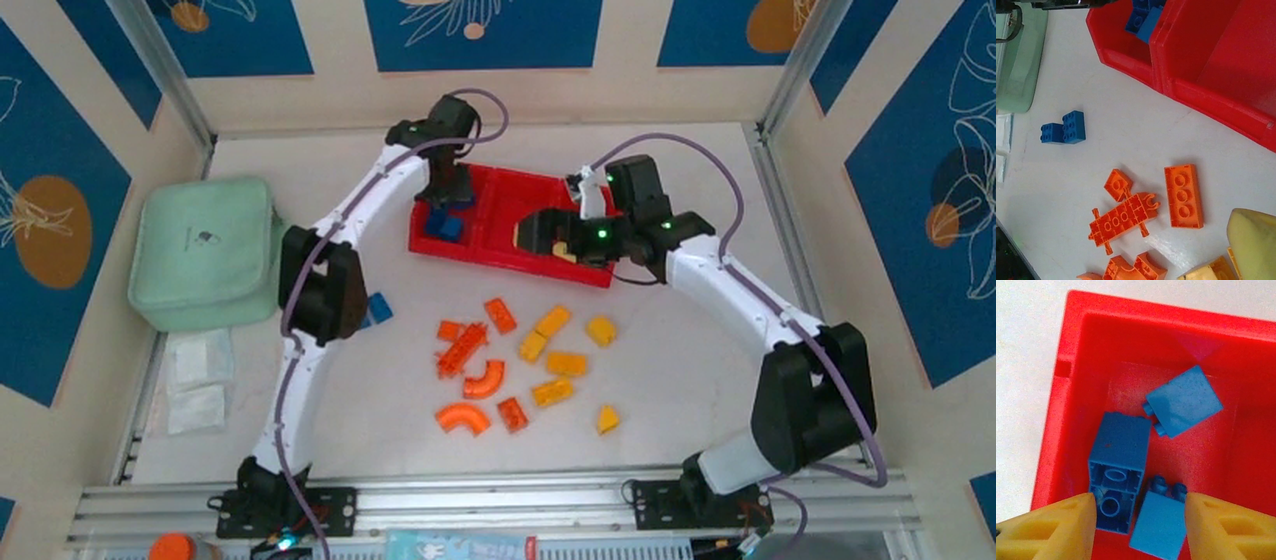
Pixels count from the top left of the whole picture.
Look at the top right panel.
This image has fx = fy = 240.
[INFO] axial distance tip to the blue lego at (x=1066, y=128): 28.5 centimetres
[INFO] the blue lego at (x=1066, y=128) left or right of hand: Left
